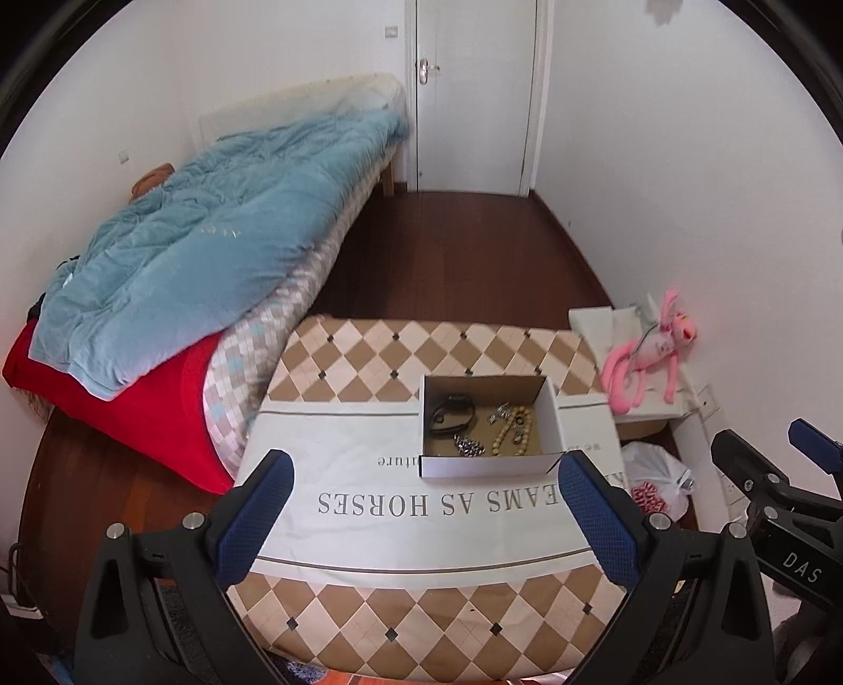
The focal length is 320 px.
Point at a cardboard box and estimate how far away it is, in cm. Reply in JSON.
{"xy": [440, 460], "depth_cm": 36.0}
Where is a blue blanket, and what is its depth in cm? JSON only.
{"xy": [197, 251], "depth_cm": 48.2}
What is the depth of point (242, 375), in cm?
50.3
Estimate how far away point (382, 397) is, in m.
0.494
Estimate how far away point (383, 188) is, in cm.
212.1
